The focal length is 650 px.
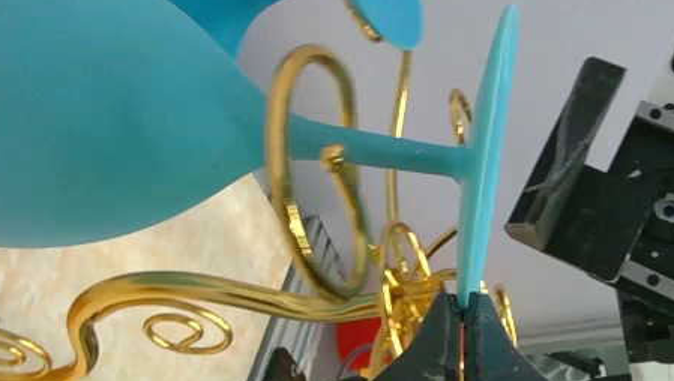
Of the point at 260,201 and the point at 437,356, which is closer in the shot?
the point at 437,356

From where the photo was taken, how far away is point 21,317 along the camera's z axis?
48.4 cm

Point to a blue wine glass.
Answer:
(11, 101)

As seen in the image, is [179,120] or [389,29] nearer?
[179,120]

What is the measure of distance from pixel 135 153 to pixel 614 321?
920 millimetres

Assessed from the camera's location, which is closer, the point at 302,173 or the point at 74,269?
the point at 74,269

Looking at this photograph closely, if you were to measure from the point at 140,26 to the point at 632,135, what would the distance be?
25.5cm

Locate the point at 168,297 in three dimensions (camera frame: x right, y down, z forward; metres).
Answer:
(-0.057, 0.038, 0.242)

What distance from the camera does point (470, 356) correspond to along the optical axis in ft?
0.329

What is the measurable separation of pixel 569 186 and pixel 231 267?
0.490 m

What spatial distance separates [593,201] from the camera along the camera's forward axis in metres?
0.309

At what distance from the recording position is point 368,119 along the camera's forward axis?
0.818m

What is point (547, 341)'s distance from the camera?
3.191 feet

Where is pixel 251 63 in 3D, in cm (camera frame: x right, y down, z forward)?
(-9.6, -14.9, 80.8)

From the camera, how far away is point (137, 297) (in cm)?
24.3

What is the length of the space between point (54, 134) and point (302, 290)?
0.707m

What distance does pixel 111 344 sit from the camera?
55.0cm

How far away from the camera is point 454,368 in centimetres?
9.5
